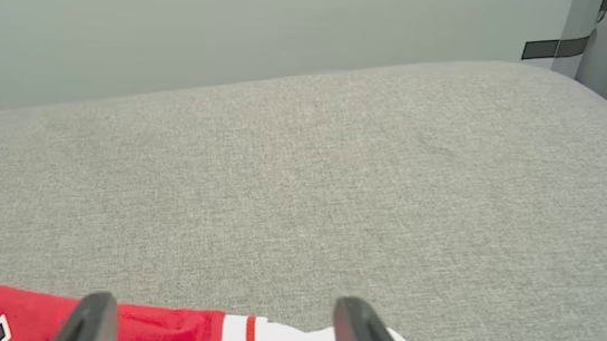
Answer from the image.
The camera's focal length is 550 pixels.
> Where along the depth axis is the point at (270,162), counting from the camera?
33.9 centimetres or so.
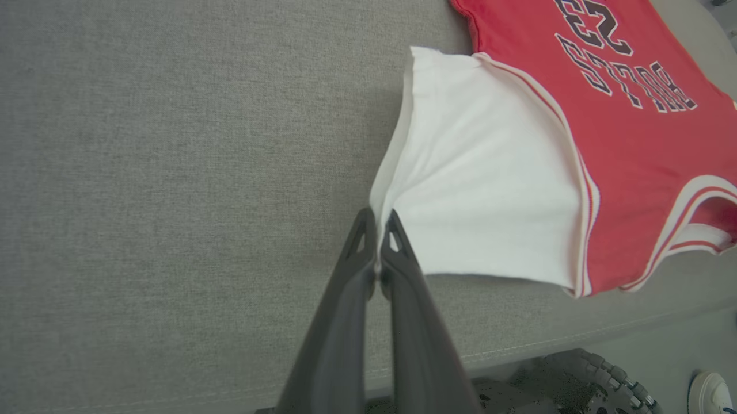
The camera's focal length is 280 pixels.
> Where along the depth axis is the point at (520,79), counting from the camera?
19.7 centimetres or so.
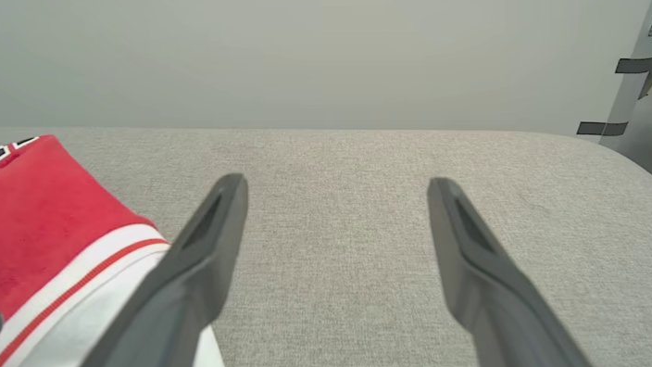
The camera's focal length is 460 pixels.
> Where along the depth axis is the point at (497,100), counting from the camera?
61.5 centimetres or so.
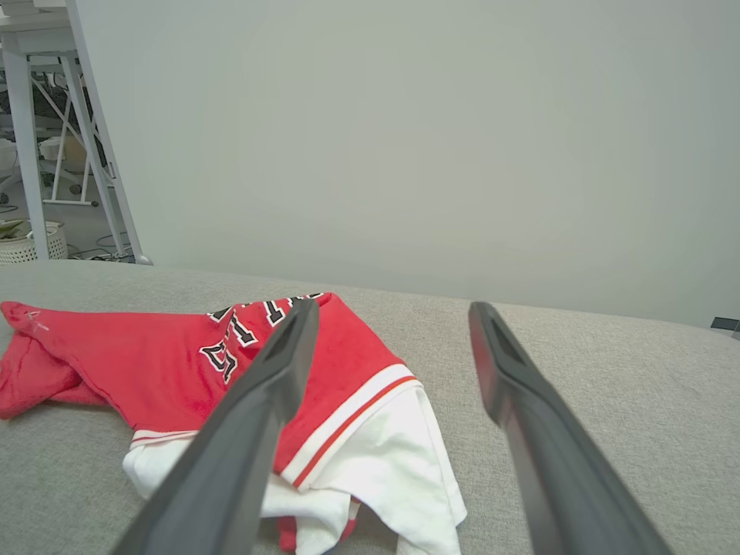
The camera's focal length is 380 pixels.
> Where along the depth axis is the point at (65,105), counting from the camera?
209.1 centimetres or so.
